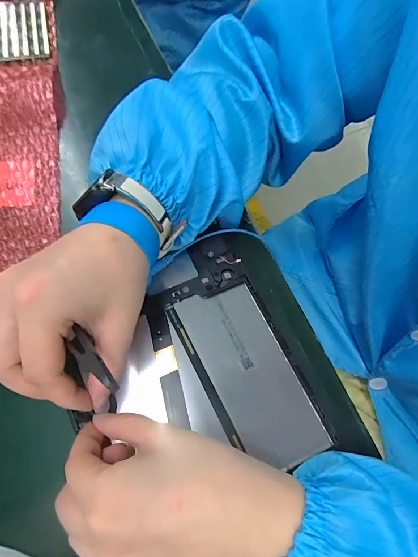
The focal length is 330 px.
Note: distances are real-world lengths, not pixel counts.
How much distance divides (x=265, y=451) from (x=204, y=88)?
260 millimetres

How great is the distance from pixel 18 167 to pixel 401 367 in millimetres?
411

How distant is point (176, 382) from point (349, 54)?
0.240m

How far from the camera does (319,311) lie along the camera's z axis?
406 millimetres

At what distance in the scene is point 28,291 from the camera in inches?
6.26

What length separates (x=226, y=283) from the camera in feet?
0.823

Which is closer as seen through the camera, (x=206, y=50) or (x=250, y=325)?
(x=250, y=325)

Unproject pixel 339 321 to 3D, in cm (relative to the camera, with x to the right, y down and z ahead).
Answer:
(16.1, 5.8, 39.1)

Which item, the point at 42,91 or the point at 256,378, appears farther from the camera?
the point at 42,91

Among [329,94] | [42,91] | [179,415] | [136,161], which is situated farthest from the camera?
[42,91]

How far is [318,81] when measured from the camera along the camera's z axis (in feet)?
0.824

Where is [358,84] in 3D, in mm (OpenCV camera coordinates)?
(104, -126, 251)

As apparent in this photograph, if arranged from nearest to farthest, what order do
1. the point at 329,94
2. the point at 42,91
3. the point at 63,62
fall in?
the point at 329,94 < the point at 42,91 < the point at 63,62

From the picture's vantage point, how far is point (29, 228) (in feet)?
0.987

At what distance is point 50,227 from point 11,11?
0.918 ft

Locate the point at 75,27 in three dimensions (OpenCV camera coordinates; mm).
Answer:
(-139, -255, 422)

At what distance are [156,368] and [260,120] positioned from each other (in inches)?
7.90

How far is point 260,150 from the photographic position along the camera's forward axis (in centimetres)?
28.6

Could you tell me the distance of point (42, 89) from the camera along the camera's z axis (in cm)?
36.2

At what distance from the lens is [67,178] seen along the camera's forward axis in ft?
1.089

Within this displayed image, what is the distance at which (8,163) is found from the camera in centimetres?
33.3

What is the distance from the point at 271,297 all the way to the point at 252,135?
126 mm

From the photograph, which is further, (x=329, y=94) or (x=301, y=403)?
(x=329, y=94)
